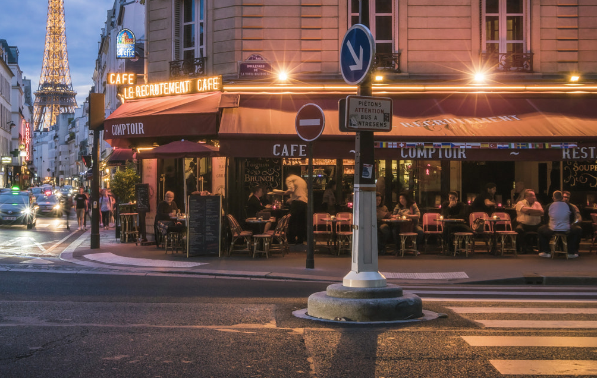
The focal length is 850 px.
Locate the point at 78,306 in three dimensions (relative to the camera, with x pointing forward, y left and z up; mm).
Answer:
(10456, 2692, -1432)

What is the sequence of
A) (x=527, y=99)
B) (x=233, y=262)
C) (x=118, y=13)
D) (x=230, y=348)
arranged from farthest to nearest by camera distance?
(x=118, y=13) → (x=527, y=99) → (x=233, y=262) → (x=230, y=348)

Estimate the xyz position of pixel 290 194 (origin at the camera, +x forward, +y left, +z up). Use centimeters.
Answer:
(2021, 20, -12)

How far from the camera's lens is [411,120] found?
1963cm

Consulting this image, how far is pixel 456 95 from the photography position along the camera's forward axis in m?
20.7

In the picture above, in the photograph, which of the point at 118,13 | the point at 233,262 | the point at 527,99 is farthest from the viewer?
the point at 118,13

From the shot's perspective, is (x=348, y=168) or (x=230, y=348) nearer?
(x=230, y=348)

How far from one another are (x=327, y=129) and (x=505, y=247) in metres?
5.00

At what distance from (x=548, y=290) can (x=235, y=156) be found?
302 inches

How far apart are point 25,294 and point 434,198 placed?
1232cm

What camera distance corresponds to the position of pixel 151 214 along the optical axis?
24062mm

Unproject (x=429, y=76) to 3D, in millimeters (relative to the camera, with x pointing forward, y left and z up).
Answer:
(21081, -3216, 2769)

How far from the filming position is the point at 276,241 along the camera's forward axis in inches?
755

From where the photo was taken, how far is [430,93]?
68.5 feet

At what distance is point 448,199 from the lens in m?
20.7

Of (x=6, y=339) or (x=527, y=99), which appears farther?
(x=527, y=99)

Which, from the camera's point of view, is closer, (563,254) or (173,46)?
(563,254)

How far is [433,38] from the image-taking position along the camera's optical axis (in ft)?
69.5

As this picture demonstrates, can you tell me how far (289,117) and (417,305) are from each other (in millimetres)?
10348

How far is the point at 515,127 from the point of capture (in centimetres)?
1935

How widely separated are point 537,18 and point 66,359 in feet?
55.8

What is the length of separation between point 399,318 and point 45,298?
4.67m

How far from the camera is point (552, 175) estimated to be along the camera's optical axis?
2185cm
